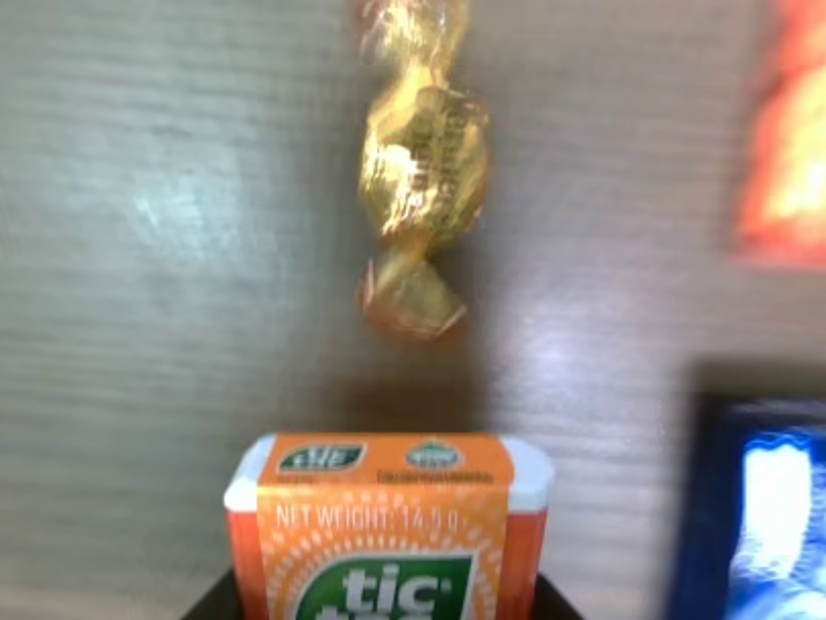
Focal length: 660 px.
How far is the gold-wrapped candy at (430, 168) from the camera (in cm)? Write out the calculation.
Physical size ≈ 1.8 cm
Opposite edges: (359, 169), (485, 168)
Apparent size = √((485 - 359)² + (169 - 168)²) = 126 px
Distance = focal length × physical size / apparent size = 660 × 1.8 / 126 = 9.4 cm
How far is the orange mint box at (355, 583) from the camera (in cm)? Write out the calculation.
Physical size ≈ 3.1 cm
Opposite edges: (241, 583), (533, 583)
Apparent size = 533 - 241 = 292 px
Distance = focal length × physical size / apparent size = 660 × 3.1 / 292 = 7.0 cm
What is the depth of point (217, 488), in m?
0.12
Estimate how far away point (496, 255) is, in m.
0.11
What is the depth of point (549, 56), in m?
0.10
